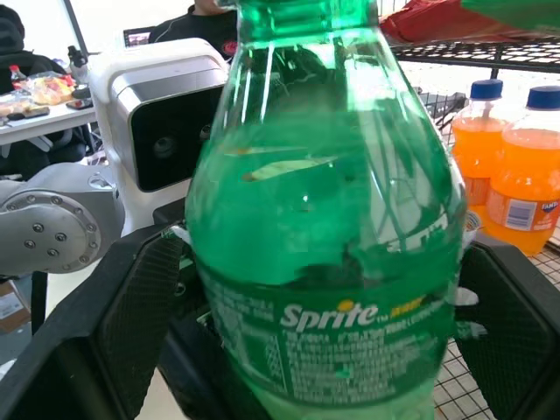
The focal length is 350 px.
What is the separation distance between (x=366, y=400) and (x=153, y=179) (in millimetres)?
90

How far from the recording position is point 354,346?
6.5 centimetres

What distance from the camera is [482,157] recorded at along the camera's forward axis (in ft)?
1.138

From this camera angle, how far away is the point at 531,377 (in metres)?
0.061

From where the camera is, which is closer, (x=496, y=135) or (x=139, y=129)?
(x=139, y=129)

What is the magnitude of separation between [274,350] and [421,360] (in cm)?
3.2

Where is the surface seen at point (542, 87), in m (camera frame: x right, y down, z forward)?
(0.224, -0.103, 0.289)

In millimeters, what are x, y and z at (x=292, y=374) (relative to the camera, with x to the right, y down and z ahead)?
(3, 34, 70)

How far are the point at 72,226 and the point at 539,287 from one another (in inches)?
8.14

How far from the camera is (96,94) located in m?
0.105

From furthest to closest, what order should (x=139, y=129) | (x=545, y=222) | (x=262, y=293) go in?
(x=545, y=222)
(x=139, y=129)
(x=262, y=293)

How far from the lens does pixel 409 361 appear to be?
71mm

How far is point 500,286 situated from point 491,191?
0.319 meters

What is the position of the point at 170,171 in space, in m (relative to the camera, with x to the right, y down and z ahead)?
(-0.036, -0.013, 0.117)

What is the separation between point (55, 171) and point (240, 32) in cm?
18.5

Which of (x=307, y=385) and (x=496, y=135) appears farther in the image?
(x=496, y=135)

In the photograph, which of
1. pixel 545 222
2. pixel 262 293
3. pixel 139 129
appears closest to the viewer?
pixel 262 293

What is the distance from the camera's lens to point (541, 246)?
1.082 ft

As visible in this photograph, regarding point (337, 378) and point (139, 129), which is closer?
point (337, 378)

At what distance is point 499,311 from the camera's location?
0.220 feet

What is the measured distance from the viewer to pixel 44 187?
0.187m

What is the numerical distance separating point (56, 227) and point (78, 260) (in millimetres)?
25

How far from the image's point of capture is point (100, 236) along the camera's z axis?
19.6 centimetres
